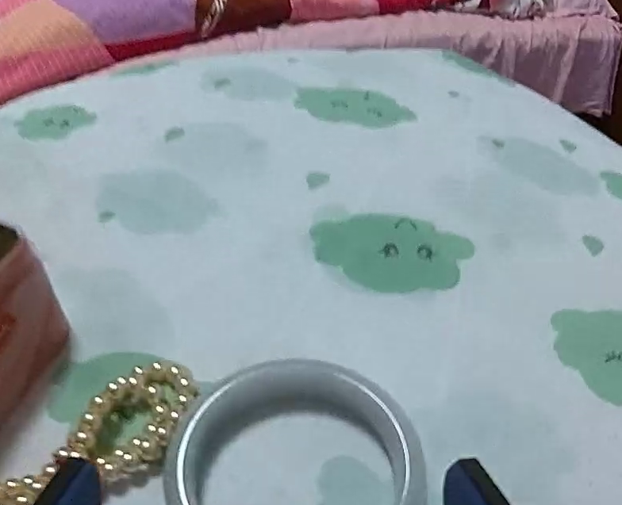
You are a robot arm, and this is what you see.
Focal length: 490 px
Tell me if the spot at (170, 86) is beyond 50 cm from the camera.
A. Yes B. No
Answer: B
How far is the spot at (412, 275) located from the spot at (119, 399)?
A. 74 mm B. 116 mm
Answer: B
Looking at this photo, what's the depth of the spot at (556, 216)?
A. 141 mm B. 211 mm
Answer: B
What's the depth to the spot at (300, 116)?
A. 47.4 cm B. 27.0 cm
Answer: B
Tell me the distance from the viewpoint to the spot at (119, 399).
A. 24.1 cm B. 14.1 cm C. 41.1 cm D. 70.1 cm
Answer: B
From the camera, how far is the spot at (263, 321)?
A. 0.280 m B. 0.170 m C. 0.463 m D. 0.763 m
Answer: B
